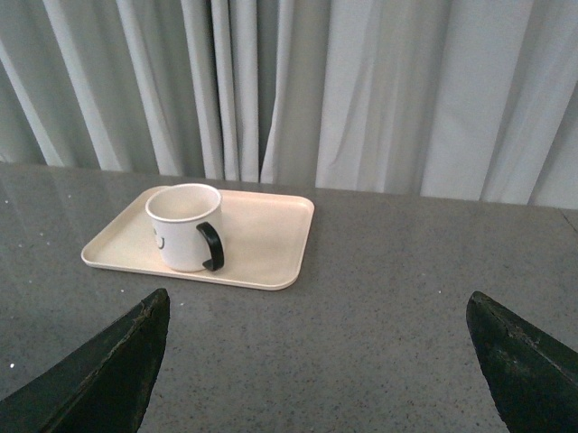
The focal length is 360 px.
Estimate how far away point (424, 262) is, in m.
0.50
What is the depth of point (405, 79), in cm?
54.8
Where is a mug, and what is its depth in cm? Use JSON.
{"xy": [187, 241], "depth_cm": 44.3}
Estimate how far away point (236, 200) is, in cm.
63.9
